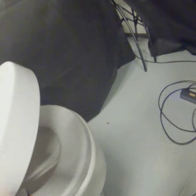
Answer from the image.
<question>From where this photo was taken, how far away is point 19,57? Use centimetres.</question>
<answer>The camera is 58.6 cm from point 19,57.</answer>
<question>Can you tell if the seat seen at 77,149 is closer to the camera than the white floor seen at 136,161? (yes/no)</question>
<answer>Yes</answer>
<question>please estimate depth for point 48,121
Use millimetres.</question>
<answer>Roughly 353 mm.</answer>
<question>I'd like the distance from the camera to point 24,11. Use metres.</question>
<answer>Approximately 0.533 m.</answer>
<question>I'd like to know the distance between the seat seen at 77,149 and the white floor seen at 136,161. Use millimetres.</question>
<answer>Approximately 386 mm.</answer>
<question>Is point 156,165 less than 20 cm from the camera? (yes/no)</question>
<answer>No</answer>
